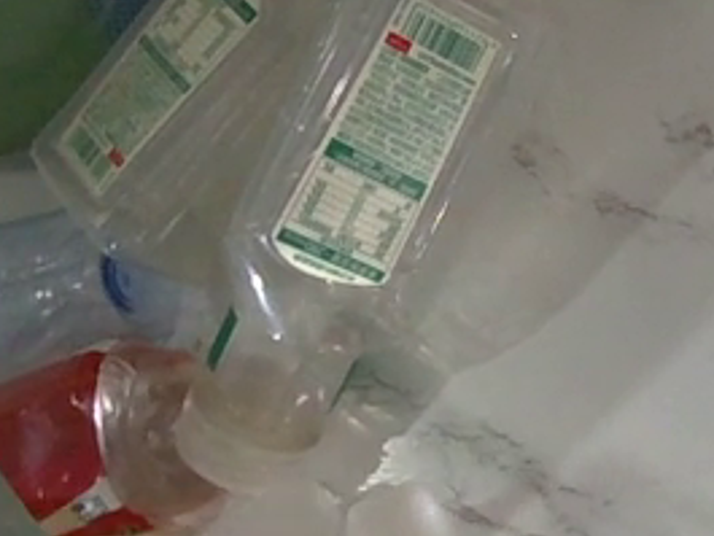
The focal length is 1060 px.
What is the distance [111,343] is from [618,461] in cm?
15.2

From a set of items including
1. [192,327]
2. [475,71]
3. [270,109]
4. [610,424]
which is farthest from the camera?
[192,327]

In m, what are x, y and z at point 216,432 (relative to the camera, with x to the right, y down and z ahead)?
(-0.039, 0.047, 0.309)

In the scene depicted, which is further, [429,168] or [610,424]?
[610,424]

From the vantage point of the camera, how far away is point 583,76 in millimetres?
315

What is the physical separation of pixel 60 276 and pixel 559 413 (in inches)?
6.32

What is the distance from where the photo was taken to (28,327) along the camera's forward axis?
352 millimetres

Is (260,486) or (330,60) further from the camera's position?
(260,486)

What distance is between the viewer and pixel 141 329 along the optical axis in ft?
1.134

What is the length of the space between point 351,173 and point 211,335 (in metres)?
0.106

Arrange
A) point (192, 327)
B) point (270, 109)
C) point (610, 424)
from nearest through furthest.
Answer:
1. point (610, 424)
2. point (270, 109)
3. point (192, 327)

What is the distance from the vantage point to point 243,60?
0.308 meters

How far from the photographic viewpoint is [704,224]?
28.8 cm

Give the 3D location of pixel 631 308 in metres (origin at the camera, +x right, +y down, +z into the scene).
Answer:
(0.078, 0.011, 0.293)

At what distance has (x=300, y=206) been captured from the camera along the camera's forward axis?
27.3 cm

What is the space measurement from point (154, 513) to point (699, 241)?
0.172 metres

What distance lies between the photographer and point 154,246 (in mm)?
328

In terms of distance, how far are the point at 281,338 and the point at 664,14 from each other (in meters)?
0.145

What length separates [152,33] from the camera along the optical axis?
0.323 meters

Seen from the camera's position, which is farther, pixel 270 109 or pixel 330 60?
pixel 270 109

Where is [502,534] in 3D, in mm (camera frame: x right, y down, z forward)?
(42, 77, 300)

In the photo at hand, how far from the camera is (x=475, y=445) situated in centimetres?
31.0
